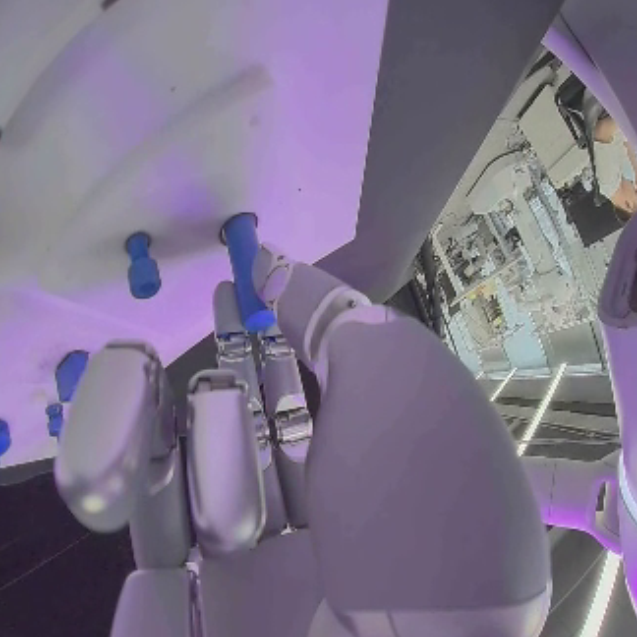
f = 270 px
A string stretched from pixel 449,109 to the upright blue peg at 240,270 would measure 15.5 centimeters.
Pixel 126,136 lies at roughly 6.7 centimeters from the camera.
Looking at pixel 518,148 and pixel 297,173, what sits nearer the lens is pixel 297,173.
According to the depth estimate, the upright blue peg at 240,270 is 12.3 centimeters from the camera.
